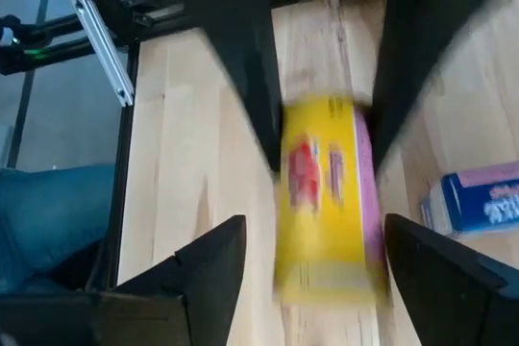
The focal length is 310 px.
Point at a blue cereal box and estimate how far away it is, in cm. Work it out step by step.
Position in the image: (493, 197)
Edge pixels: (492, 166), (502, 228)
Apparent size = sqrt((502 - 492)**2 + (228 - 166)**2) = 63 px
Real size ~ 4.0 cm
Depth = focal length * real size / apparent size = 310 * 4.0 / 63 = 19.7 cm
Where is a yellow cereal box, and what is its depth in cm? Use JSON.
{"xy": [329, 259], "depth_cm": 8.9}
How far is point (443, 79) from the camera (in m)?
0.351
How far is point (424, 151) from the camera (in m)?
0.337
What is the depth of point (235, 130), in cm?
40.6
